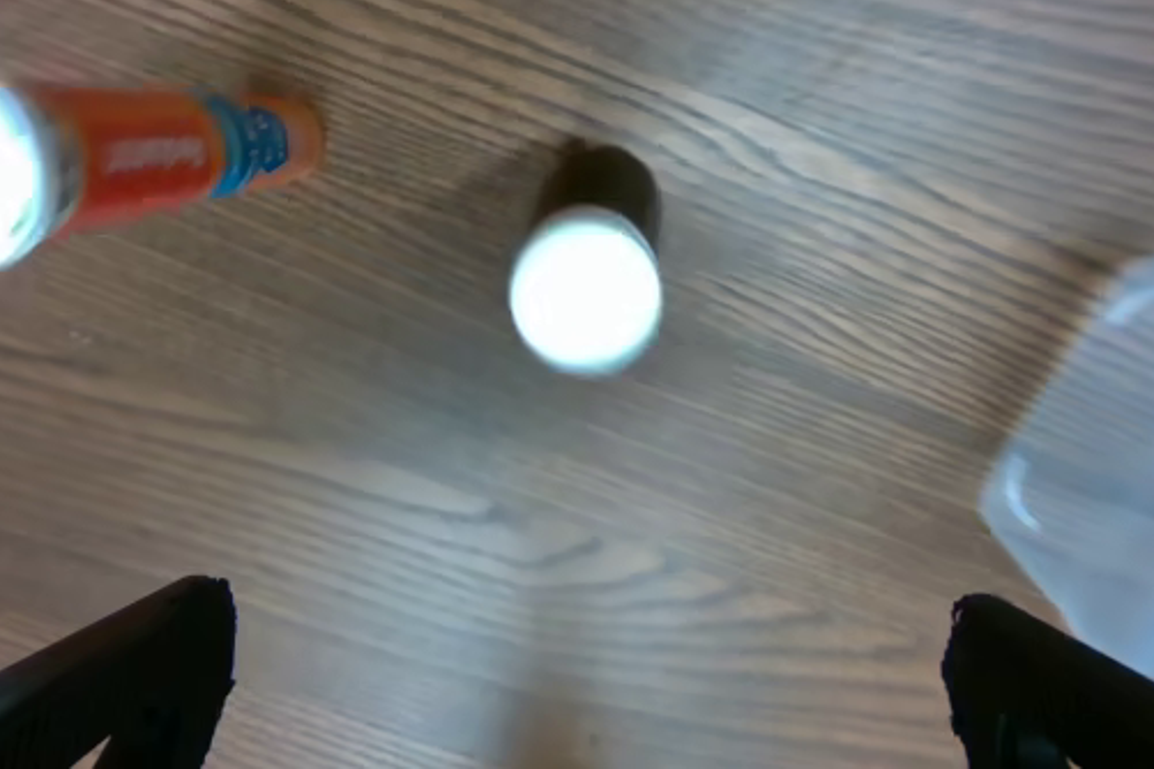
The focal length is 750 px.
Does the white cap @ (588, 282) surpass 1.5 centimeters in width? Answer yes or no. yes
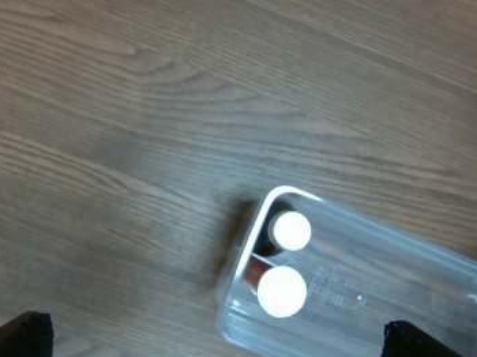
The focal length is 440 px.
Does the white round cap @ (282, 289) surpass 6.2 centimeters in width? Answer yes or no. no
